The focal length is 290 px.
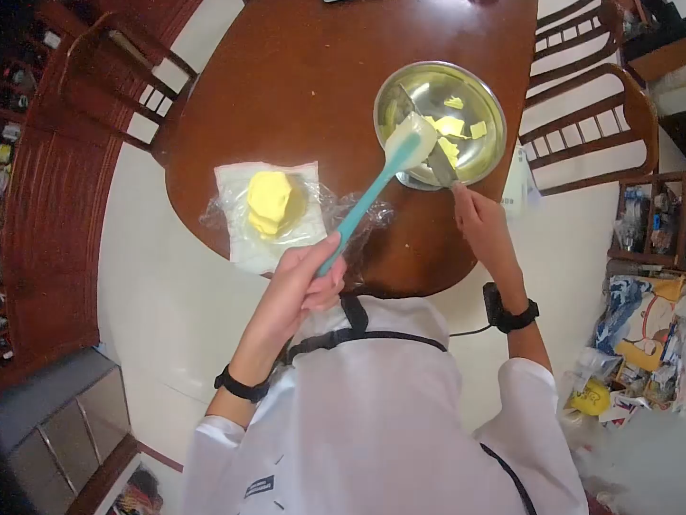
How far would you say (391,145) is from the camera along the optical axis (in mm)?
336

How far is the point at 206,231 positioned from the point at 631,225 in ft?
6.984

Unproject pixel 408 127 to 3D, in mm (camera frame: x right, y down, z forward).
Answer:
(78, -165, 336)

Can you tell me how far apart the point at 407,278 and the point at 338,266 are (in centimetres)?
34.1

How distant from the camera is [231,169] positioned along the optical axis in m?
0.600

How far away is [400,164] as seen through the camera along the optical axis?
333mm

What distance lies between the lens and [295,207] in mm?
580

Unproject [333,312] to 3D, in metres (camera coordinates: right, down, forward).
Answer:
(-0.018, 0.096, 0.502)

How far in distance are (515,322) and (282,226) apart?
1.465 feet

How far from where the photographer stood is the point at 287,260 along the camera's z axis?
1.020ft

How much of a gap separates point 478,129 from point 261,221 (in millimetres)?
480

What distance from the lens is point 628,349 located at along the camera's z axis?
3.231 ft

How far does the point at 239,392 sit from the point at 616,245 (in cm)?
205.2

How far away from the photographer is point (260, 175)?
53.0 cm

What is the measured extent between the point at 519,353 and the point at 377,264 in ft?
1.132

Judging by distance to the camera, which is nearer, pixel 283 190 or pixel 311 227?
pixel 283 190

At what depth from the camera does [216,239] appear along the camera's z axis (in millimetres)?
626

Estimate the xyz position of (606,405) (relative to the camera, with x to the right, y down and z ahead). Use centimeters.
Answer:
(161.6, 98.8, 109.8)

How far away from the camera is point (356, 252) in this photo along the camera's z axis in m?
0.605
